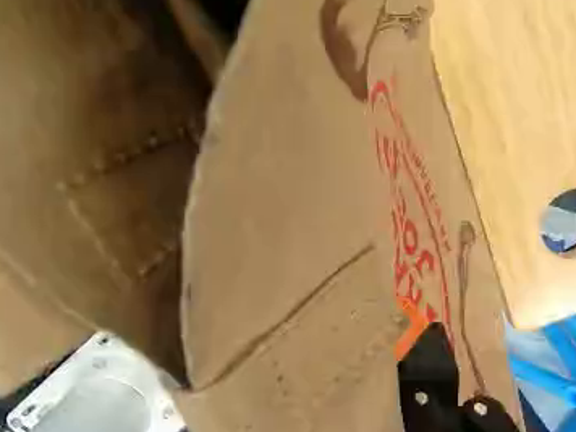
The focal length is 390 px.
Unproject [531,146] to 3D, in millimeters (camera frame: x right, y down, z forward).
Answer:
(243, -73, 350)

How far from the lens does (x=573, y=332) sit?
0.967m

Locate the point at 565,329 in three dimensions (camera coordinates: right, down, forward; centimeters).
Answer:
(83.2, 34.3, 98.6)

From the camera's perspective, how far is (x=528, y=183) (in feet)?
1.168

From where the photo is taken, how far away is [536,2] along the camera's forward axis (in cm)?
32.6

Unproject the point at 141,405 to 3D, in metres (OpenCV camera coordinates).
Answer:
(-0.207, 0.278, 0.614)

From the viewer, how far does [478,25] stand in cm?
33.9

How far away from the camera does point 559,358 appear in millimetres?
1070

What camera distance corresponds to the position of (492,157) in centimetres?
35.9

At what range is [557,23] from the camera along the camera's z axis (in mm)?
325

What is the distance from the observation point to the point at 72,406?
577mm

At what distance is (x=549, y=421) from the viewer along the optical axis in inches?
44.28
